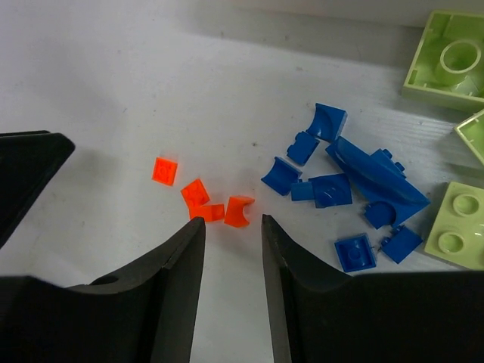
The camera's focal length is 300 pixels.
In 3D, how far are the fingertips from the orange lego seen at [236, 219] (millimeters)? Just the number.
28
How far from the tips of my gripper is the square green lego seen at [456, 238] (millimeters)? Just the number.
95
